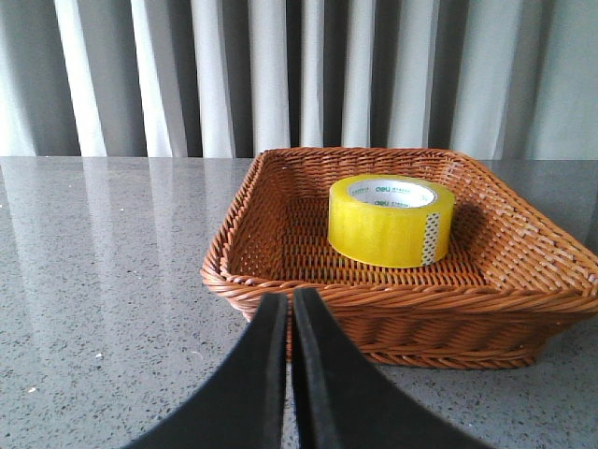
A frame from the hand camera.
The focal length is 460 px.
Relative to the brown wicker basket at [516, 280], is the tape on the left or the right in the image? -> Left.
Is the tape more than 17 centimeters wide? Answer yes or no. -> No.
